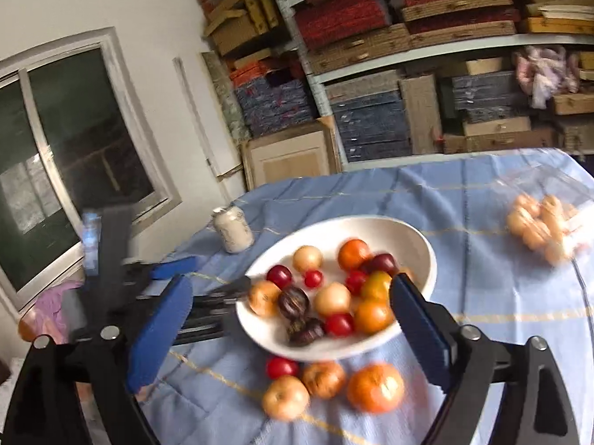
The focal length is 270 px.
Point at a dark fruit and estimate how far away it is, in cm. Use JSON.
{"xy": [293, 303], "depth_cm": 30.7}
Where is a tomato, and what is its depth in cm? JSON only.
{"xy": [354, 253], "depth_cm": 34.1}
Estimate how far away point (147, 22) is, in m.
1.239
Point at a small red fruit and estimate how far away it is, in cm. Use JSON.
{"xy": [312, 277], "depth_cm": 35.2}
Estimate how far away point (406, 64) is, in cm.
116.4
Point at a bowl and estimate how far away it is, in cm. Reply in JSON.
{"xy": [383, 233], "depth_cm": 39.2}
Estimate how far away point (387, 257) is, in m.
0.307
